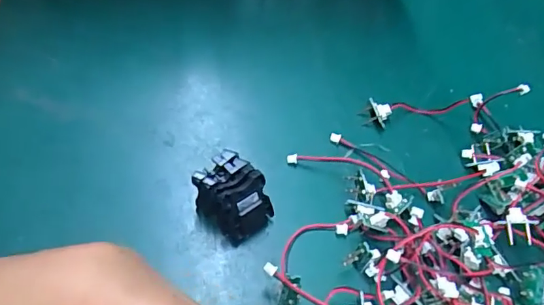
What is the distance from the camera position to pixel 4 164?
22.0 centimetres

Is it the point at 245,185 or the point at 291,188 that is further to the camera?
the point at 291,188

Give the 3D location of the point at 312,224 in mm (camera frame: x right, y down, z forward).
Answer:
(18, 32, 209)

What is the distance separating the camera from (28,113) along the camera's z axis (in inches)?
9.16

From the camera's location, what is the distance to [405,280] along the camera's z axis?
0.636 feet

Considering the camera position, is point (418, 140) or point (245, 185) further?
point (418, 140)

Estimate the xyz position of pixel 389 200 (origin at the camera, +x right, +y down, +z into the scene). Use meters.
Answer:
(0.051, 0.021, 0.210)

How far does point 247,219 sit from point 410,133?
0.329 ft

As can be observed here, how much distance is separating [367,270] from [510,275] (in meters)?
0.059

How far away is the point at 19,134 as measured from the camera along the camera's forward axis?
0.226 metres

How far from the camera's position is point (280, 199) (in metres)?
0.214

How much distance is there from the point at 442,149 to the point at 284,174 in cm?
8.1

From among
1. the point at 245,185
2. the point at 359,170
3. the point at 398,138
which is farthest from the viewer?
the point at 398,138

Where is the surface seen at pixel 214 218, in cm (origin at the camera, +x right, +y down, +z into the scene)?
(-2.5, 2.9, 20.8)

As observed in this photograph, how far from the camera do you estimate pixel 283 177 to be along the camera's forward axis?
0.734 ft

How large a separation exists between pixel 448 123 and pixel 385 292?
0.332 ft

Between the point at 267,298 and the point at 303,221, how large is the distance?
0.036 m

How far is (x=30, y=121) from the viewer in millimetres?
231

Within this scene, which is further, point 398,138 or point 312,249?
point 398,138

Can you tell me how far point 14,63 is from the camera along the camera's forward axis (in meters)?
0.243

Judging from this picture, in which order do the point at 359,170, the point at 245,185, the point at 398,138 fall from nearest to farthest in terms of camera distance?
the point at 245,185 < the point at 359,170 < the point at 398,138

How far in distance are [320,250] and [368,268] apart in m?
0.023

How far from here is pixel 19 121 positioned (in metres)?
0.229
